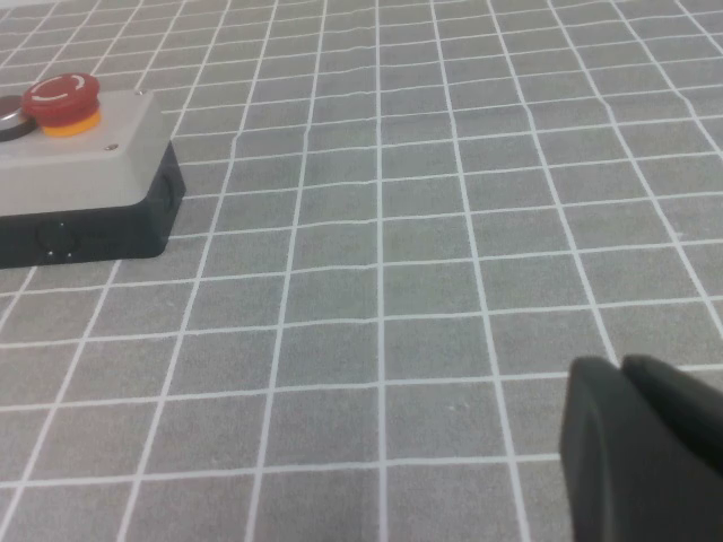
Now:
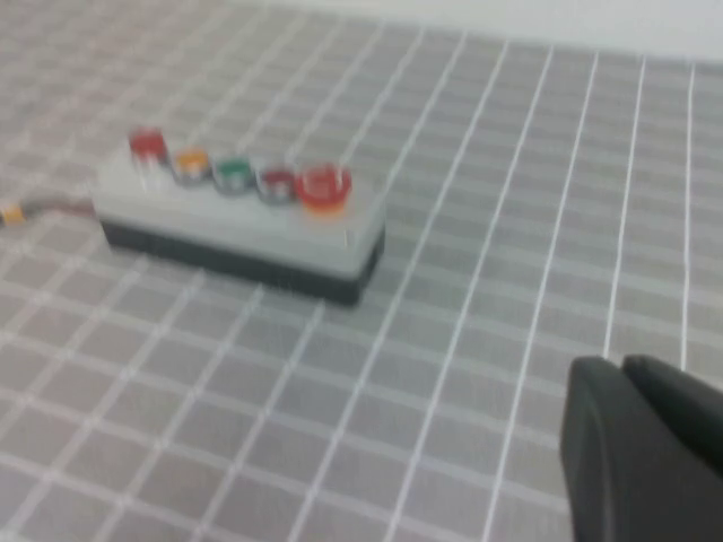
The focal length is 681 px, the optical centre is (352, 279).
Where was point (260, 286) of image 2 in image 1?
[35, 268]
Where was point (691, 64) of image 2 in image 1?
out of view
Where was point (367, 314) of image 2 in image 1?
[181, 259]
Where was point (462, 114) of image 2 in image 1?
[253, 49]
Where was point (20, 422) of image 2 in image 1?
out of view
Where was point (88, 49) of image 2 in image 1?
out of view
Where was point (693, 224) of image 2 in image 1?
[523, 80]
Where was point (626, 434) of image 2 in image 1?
on the gripper
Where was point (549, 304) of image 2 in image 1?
[394, 188]
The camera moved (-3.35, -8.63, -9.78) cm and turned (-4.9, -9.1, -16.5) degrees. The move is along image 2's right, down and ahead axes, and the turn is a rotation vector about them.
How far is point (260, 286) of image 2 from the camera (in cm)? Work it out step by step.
Same point in image 1: (35, 268)
Lens distortion: small
Corrected for the turn = (35, 268) rotated by (4.9, 9.1, 16.5) degrees = (178, 142)
Parallax in y = 142 - 286 = -144 px
Pixels from centre = 142 - 279 = -137 px
Depth = (focal length × move down - pixels from centre × move ahead) / parallax = (681 × (-8.63) - (-137) × (-9.78)) / (-144) = (-5877.03 - 1339.86) / (-144) = -7216.89 / (-144) = 50.1 cm
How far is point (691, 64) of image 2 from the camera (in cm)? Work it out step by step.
Same point in image 1: out of view, so can't triangulate
Depth by eye ≈ 72.0 cm
